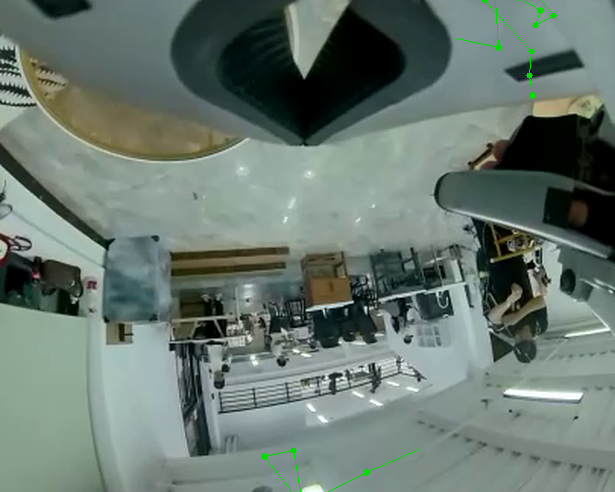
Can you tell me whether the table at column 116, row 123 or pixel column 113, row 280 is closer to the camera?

That's the table at column 116, row 123.

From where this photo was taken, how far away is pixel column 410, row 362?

I'd estimate 4.96 m.

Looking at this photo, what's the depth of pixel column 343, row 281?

I'd say 3.13 m.

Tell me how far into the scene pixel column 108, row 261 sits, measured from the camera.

Roughly 1.71 m from the viewpoint.

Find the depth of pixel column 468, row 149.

Somewhere near 1.40 m.

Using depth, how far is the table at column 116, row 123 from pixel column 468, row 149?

My estimate is 1.94 m.

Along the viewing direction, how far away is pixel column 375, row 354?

The depth is 4.62 m.

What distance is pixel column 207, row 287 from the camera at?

It's 3.11 m away.

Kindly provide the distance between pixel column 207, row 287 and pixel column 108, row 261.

Looks like 1.53 m.

